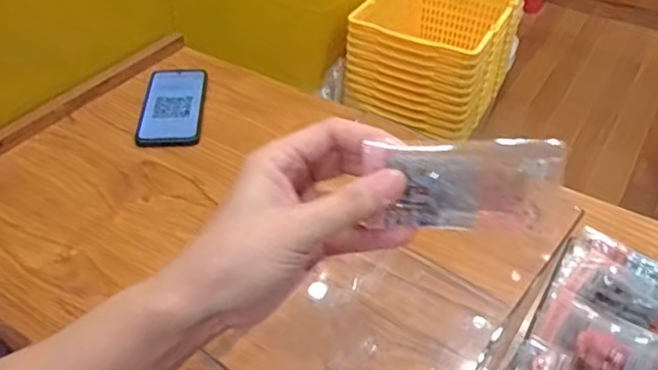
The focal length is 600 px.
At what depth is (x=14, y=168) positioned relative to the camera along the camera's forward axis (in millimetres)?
735

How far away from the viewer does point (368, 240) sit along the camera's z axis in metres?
0.310

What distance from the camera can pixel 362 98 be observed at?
145.0 centimetres

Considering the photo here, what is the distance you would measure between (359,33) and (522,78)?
46.79 inches

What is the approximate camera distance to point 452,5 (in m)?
1.640

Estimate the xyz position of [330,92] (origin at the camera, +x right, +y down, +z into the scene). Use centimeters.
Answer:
(0.3, -21.1, 138.6)

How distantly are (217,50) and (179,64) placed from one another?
1.920 ft

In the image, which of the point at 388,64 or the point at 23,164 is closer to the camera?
the point at 23,164

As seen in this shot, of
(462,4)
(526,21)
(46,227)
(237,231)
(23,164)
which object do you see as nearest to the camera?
(237,231)

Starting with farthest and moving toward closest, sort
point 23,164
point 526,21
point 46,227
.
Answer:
point 526,21 → point 23,164 → point 46,227

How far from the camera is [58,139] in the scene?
773 millimetres

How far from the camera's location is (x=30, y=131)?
77.6 centimetres

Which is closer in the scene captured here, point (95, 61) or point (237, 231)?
point (237, 231)

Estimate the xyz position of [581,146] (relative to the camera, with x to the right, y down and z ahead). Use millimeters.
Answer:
(840, -127, 2016)

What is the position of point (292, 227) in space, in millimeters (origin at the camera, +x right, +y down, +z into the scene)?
(-17, 19, 275)

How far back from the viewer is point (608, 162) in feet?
6.418

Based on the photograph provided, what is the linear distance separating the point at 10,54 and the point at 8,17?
5.1cm

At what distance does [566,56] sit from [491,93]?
3.663 feet

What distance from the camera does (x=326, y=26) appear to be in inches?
67.33

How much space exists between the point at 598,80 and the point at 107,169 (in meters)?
2.075

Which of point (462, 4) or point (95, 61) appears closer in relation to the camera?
point (95, 61)

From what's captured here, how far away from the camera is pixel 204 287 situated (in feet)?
0.898

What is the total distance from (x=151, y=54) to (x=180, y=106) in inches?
5.43
